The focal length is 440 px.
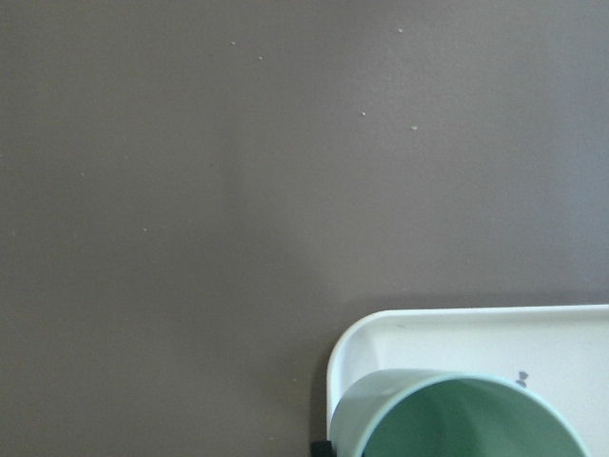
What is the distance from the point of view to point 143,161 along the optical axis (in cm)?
23.6

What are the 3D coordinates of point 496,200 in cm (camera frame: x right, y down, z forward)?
(11.4, -1.8, 26.3)

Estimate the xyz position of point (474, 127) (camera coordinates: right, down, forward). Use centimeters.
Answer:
(10.2, -6.3, 26.7)

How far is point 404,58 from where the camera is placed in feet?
0.87

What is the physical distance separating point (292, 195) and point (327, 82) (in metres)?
0.07

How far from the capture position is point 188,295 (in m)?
0.23

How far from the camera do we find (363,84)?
0.26 metres

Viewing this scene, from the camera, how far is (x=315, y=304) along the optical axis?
24.0cm

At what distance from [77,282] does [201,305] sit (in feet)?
0.20

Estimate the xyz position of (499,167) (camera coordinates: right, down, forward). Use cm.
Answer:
(11.7, -3.8, 26.6)

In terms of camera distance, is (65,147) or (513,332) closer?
(65,147)

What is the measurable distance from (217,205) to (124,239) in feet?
0.17

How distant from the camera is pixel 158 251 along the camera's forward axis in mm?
231

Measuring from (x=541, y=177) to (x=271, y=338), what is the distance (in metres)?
0.19

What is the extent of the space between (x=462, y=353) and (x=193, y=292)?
0.495ft

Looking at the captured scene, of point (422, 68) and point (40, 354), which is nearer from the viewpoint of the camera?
point (40, 354)

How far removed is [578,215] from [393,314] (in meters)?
0.14

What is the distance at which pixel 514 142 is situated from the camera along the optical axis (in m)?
0.27

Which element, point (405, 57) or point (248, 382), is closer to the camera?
point (248, 382)

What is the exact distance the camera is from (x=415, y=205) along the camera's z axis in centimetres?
25.5

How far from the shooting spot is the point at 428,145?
10.28 inches
